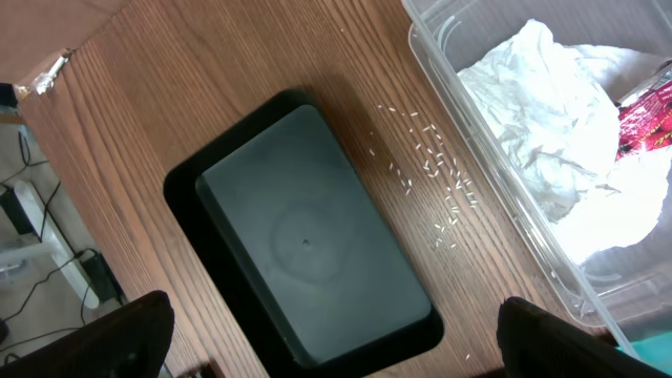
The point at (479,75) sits twenty-eight centimetres from the camera.
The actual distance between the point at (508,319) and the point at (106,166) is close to forty-seven centimetres.
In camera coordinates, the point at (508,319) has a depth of nine centimetres.
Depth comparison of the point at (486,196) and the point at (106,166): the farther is the point at (106,166).
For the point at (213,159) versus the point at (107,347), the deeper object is the point at (213,159).
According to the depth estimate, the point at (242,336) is forty centimetres from the camera.
